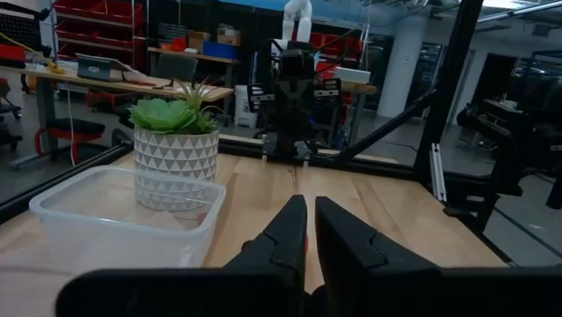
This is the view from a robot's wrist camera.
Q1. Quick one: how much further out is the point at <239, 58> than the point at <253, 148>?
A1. 4.0 metres

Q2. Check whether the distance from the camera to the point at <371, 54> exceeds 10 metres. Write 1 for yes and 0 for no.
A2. 0

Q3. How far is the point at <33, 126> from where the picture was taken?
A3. 3.1 metres

